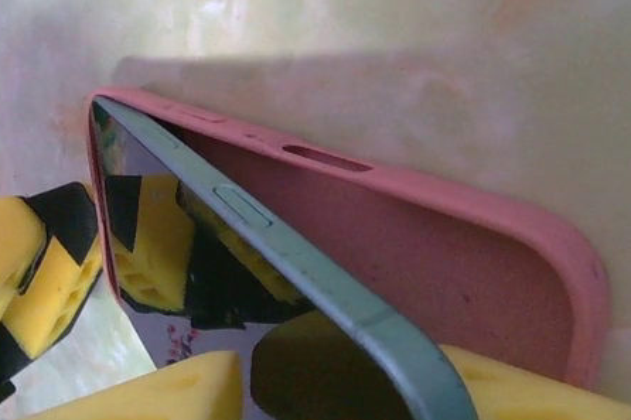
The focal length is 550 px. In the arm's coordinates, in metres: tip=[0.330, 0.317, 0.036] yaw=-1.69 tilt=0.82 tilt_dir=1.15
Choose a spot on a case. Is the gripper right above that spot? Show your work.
Case: at (432, 243)
Going straight down, the gripper lands at: (410, 327)
Gap right in the image ~ 0.005 m
Gap up in the image ~ 0.019 m
Image right, in the arm's axes = (cos(yaw), sin(yaw)) = (cos(-1.69), sin(-1.69)) = (-0.119, -0.993)
Image up, in the arm's axes = (-sin(yaw), cos(yaw)) = (0.993, -0.119)
Move = gap right * image right + gap up * image up = 0.005 * (-0.119, -0.993) + 0.019 * (0.993, -0.119) = (0.018, -0.007) m
Target = tip + move = (0.330, 0.317) + (0.018, -0.007) = (0.348, 0.310) m
Length of the move = sqrt(0.018**2 + (-0.007)**2) = 0.019 m
Lined up (within 0.02 m)? 0.019 < 0.02, so yes
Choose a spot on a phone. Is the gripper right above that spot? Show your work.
Phone: at (290, 243)
Going straight down, the gripper lands at: (410, 327)
Gap right in the image ~ -0.002 m
Gap up in the image ~ 0.025 m
Image right, in the arm's axes = (cos(yaw), sin(yaw)) = (cos(-1.69), sin(-1.69)) = (-0.119, -0.993)
Image up, in the arm's axes = (-sin(yaw), cos(yaw)) = (0.993, -0.119)
Move = gap right * image right + gap up * image up = -0.002 * (-0.119, -0.993) + 0.025 * (0.993, -0.119) = (0.025, -0.001) m
Target = tip + move = (0.330, 0.317) + (0.025, -0.001) = (0.355, 0.316) m
Length of the move = sqrt(0.025**2 + (-0.001)**2) = 0.025 m
Lined up (within 0.02 m)? 0.025 >= 0.02, so no
